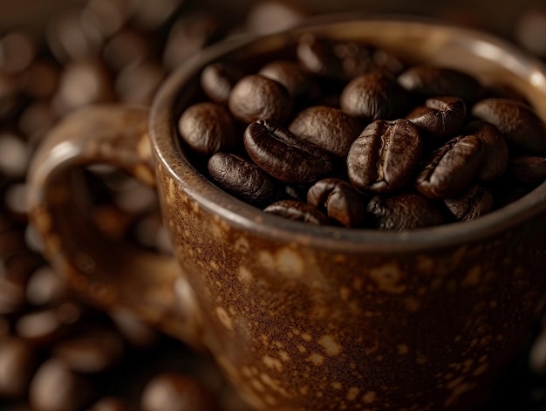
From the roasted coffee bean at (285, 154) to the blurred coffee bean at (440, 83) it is 27 mm.
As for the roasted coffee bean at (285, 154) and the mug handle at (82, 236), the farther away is the mug handle.
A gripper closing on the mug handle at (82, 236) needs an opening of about 19 mm.
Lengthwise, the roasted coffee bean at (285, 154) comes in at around 12 mm.
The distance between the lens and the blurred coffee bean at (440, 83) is 146 mm.
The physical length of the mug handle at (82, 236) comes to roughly 41 mm.
